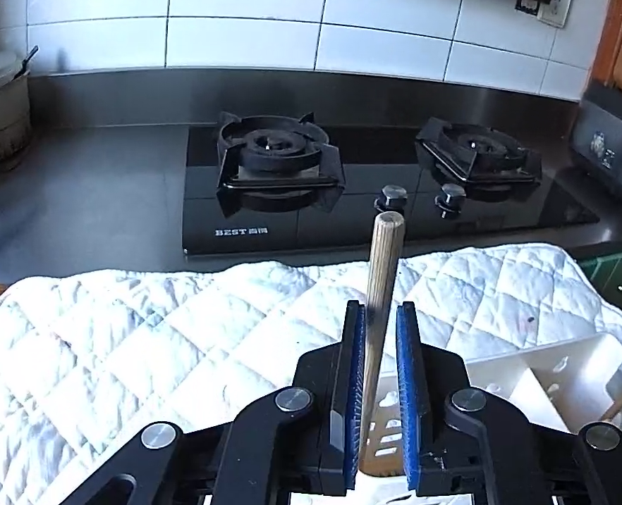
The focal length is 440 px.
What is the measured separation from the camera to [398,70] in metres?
0.952

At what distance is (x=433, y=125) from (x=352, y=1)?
0.330 m

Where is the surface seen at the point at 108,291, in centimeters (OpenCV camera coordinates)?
(-22.1, 4.7, 43.7)

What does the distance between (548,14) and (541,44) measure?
0.089 metres

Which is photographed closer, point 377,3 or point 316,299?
point 316,299

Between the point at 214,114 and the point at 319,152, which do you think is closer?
the point at 319,152

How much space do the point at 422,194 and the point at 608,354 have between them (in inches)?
20.71

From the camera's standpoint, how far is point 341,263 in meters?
0.565

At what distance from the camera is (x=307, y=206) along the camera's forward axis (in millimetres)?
667

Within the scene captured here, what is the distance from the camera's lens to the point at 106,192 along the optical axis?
25.18 inches

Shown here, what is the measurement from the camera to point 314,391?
0.080 meters

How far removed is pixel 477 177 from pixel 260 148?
0.411 metres

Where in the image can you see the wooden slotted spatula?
[386,256]

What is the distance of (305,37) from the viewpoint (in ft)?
2.827

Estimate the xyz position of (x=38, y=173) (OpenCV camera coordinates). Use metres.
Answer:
(-0.498, -0.123, 0.664)

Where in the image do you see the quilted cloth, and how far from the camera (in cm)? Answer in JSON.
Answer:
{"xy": [128, 347], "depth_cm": 38.7}

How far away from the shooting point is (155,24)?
2.539 feet

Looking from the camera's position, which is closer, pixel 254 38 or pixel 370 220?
pixel 370 220

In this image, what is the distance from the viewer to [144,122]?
868 millimetres
